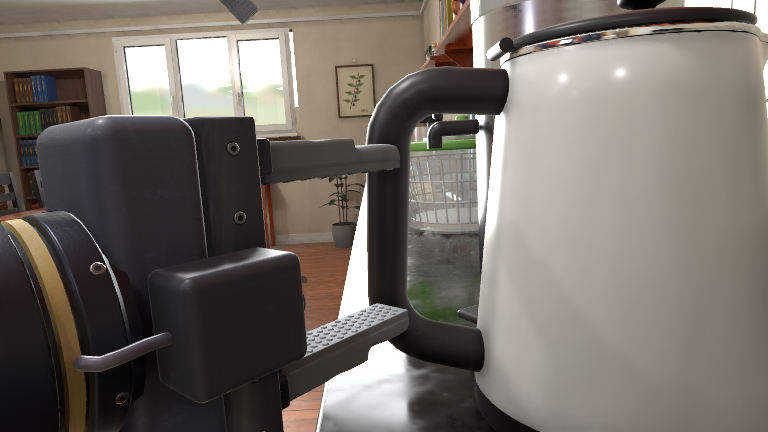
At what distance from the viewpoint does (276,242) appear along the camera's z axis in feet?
18.431

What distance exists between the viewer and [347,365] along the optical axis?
0.691ft

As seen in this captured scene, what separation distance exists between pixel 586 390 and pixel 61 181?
21.4 centimetres

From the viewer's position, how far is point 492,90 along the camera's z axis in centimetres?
25.6

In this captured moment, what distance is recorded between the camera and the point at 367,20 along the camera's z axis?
5.313 meters

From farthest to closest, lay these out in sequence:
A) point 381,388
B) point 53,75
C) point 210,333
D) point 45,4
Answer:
point 53,75 → point 45,4 → point 381,388 → point 210,333

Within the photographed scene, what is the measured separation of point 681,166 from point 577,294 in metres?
0.068

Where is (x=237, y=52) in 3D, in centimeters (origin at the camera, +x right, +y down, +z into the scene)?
(-150.3, -167.7, 524.5)

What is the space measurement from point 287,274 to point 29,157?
6178 mm

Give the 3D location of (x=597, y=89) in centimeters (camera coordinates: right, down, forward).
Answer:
(9.0, -5.4, 21.7)

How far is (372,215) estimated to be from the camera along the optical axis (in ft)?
0.878

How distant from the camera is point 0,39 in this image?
527.1 cm

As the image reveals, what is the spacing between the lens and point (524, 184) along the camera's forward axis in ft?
0.797

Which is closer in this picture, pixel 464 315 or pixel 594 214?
pixel 594 214

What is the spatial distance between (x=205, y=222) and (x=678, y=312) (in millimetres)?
188

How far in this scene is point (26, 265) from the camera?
116 millimetres

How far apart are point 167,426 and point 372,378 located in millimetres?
214

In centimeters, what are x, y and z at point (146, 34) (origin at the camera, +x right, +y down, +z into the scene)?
(-245.8, -187.8, 529.1)

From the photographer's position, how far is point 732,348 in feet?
0.698

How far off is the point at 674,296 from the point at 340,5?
218.34 inches

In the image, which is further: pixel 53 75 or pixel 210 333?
pixel 53 75

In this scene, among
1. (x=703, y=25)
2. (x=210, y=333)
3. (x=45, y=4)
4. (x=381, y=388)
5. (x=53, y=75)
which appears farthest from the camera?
(x=53, y=75)

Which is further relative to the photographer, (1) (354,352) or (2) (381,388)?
(2) (381,388)
